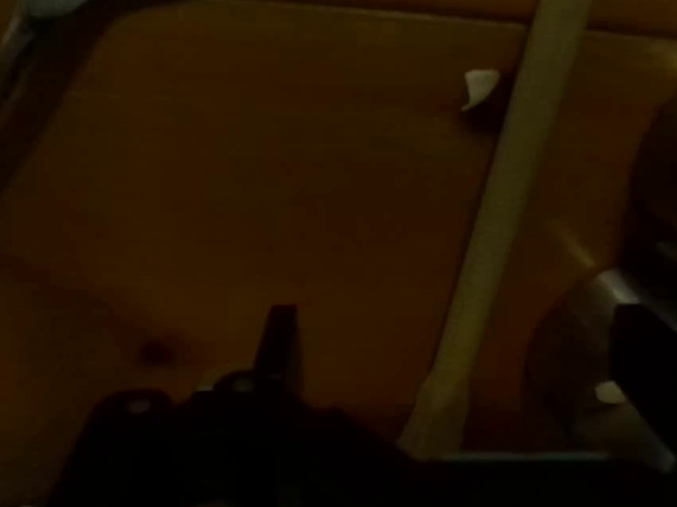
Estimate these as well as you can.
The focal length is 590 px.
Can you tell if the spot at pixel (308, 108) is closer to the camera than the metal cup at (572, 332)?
yes
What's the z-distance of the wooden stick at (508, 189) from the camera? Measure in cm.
about 16.8 cm
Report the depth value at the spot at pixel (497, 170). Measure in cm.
about 16.4 cm
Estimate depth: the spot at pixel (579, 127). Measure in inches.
about 6.5 in
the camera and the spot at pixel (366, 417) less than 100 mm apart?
no
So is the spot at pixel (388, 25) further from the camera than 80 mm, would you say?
yes
